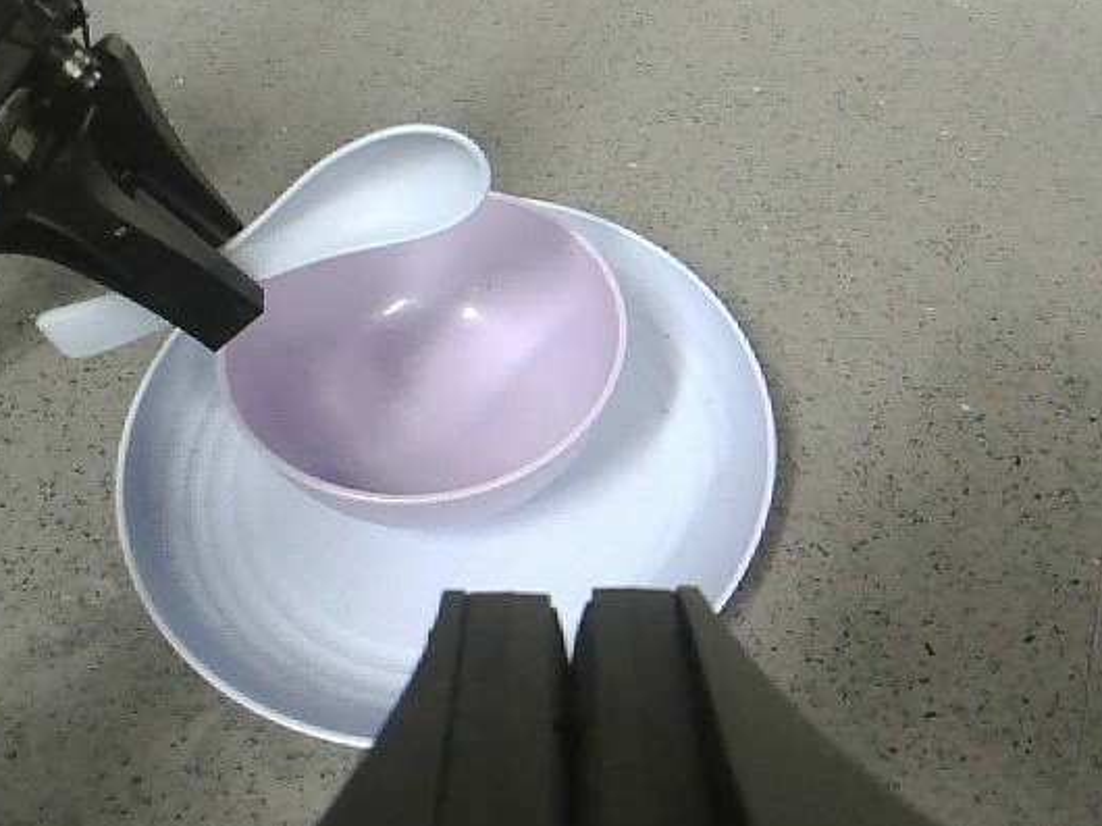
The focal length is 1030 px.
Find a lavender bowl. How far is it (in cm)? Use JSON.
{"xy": [425, 375], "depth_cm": 38.2}
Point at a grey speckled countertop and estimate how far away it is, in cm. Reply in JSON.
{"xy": [945, 238], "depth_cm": 44.2}
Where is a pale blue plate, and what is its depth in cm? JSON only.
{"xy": [674, 477], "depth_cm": 36.3}
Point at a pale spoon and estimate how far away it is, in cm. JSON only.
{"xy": [381, 179], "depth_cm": 30.3}
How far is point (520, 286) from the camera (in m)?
0.385
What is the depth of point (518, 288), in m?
0.386
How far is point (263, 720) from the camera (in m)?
0.321
